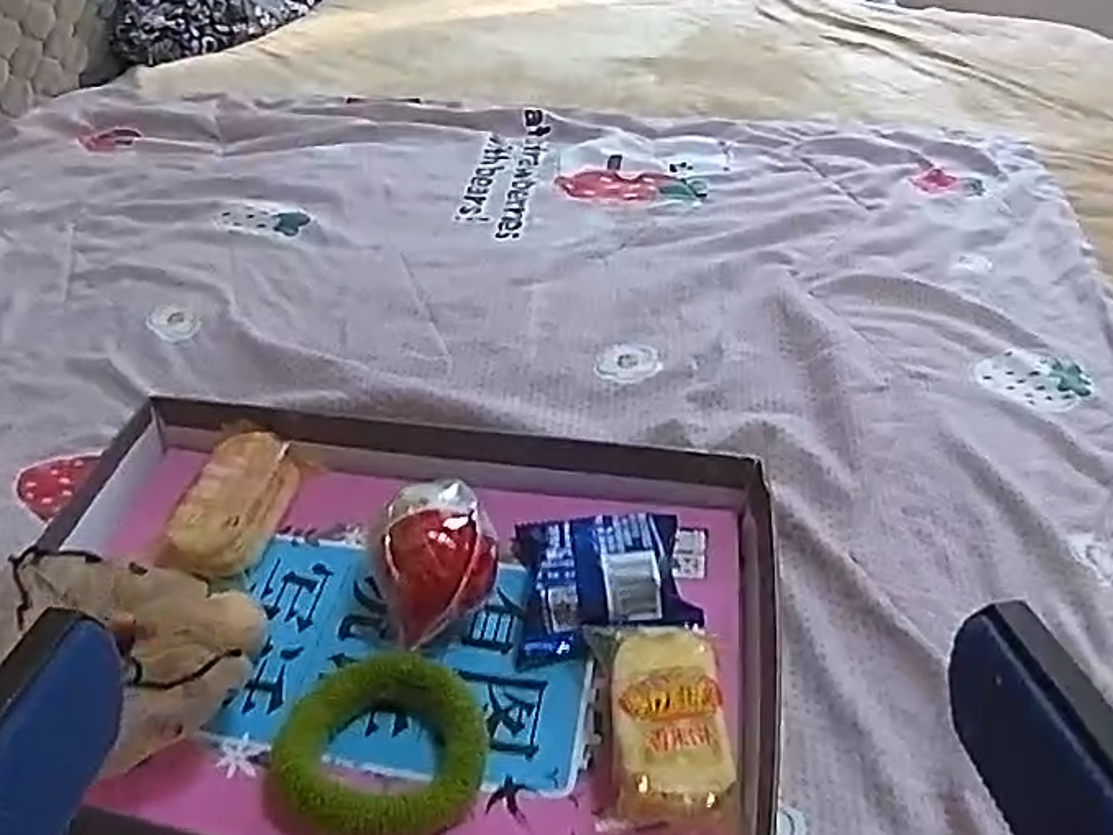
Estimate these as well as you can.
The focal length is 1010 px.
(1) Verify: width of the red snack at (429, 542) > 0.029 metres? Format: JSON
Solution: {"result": true}
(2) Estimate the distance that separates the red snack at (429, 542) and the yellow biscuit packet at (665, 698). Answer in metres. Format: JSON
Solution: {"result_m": 0.107}
